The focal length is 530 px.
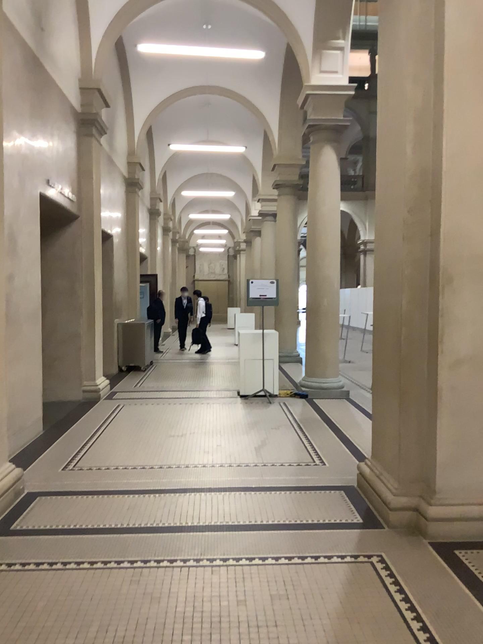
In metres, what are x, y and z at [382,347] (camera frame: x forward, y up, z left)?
(3.75, -0.23, -1.00)

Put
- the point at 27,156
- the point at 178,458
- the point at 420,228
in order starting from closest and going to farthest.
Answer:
the point at 420,228
the point at 27,156
the point at 178,458

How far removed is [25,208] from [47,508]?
2322 millimetres

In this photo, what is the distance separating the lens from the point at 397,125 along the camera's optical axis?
3.63 meters

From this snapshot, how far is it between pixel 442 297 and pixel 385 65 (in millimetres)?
1661

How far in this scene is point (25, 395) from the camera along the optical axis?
14.8ft

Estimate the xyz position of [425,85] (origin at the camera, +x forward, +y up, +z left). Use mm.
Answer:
(3531, 1516, -1220)

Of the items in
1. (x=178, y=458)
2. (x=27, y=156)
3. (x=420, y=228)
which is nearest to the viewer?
(x=420, y=228)

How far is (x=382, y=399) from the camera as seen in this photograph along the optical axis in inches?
147

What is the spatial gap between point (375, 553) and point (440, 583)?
42cm

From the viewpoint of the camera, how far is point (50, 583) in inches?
113

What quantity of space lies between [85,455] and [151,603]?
8.12ft

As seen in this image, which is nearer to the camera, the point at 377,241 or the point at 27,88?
the point at 377,241

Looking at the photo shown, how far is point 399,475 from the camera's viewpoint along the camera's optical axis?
3703mm

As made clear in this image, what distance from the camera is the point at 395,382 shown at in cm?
373

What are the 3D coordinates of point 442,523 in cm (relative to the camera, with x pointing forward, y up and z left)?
(343, -134, -130)

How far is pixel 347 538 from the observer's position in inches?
135

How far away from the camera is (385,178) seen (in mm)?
3686

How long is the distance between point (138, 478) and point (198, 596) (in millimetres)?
1810

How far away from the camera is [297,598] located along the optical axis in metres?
2.75

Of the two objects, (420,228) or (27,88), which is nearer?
(420,228)

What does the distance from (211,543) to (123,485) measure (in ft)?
4.02
